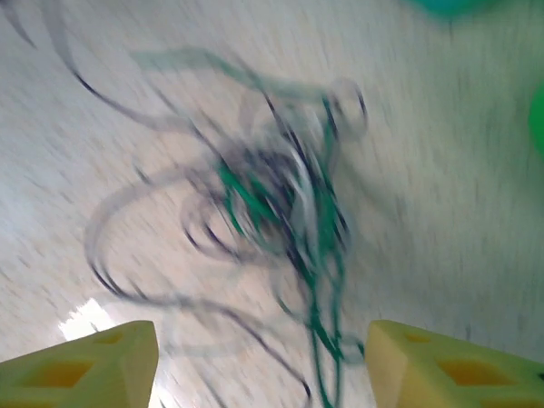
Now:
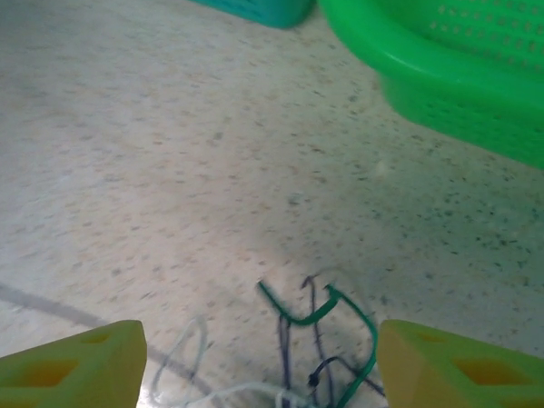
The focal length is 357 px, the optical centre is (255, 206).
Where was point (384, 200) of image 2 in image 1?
[496, 230]
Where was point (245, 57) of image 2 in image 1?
[387, 35]
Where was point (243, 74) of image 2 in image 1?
[381, 52]
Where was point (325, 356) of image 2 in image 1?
hidden
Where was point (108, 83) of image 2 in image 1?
[229, 14]
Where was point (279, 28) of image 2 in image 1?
[432, 15]
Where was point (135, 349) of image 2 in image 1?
on the gripper
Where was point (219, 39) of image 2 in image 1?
[363, 6]
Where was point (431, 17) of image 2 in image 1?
out of view
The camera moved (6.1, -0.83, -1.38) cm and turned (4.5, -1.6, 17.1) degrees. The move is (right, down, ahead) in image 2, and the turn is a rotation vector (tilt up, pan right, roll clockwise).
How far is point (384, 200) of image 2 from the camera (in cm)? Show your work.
In image 1: (496, 230)
Lens distortion: small
Without the rotation = (496, 230) rotated by (-4.5, 1.6, -17.1) degrees = (511, 183)
Parallax in x = 511 − 384 = 127 px
Pixels from centre = 511 − 255 = 256 px
Depth = (focal length × move right − pixels from centre × move ahead) ÷ parallax = (357 × 6.1 − 256 × (-1.38)) ÷ 127 = (2177.7 − (-353.28)) ÷ 127 = 2530.98 ÷ 127 = 19.9 cm
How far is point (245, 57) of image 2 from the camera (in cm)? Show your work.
In image 1: (387, 35)
Lens distortion: small
Without the rotation = (387, 35) rotated by (-4.5, 1.6, -17.1) degrees = (342, 35)
Parallax in x = 342 − 245 = 97 px
Pixels from centre = 342 − 255 = 87 px
Depth = (focal length × move right − pixels from centre × move ahead) ÷ parallax = (357 × 6.1 − 87 × (-1.38)) ÷ 97 = (2177.7 − (-120.06)) ÷ 97 = 2297.76 ÷ 97 = 23.7 cm
